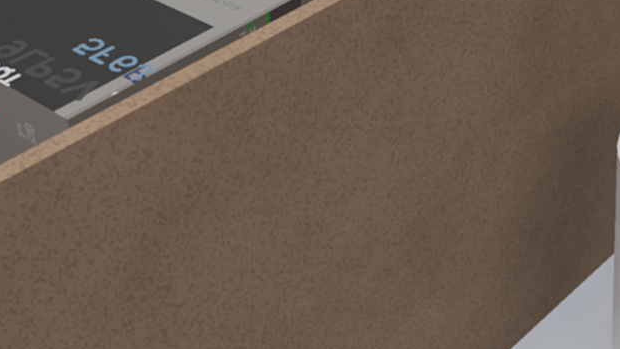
Measured from the camera, is point x=445, y=26 farther than point x=508, y=302?
=> no
Measured from the camera, is point x=100, y=244 farther than point x=474, y=16?
=> no
Measured from the camera, is point x=357, y=10 farther than point x=518, y=314?
=> no
Depth reading at point x=600, y=313? A rough figure will do.
=> It's roughly 22 in from the lens.
Distance between point x=474, y=16 and point x=600, y=313 please
A rough figure will do.
=> I'd say 8 in.
If I drew a straight line from point x=100, y=244 to point x=445, y=26, how long would it be? A rough figure will do.
=> 6 in or so.
